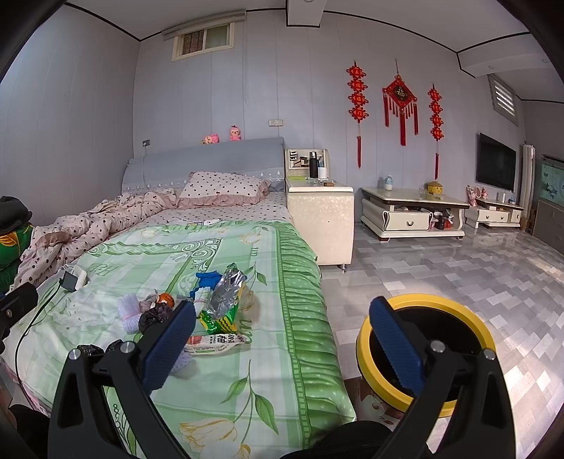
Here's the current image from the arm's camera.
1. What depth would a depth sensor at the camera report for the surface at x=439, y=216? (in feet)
6.7 feet
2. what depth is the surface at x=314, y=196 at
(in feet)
4.6 feet
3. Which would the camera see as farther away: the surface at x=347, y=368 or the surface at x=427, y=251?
the surface at x=427, y=251
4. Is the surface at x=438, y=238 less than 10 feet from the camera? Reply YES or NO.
YES
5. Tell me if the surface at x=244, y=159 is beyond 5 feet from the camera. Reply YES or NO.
YES
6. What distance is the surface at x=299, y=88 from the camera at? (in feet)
6.8 feet
